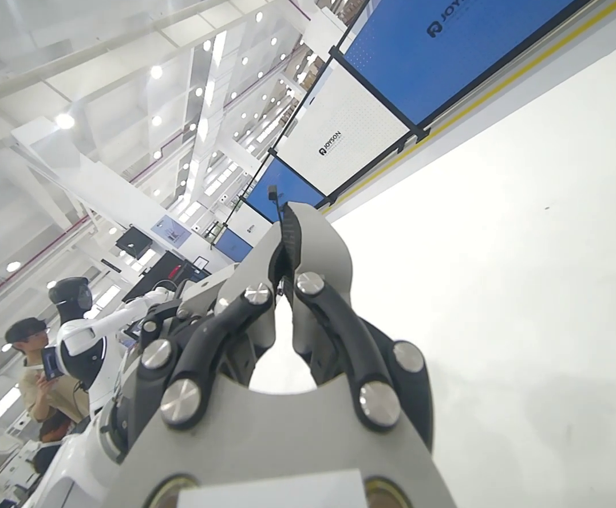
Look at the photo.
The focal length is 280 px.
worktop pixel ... <491, 223>
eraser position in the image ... not in the image
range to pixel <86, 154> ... 17ft
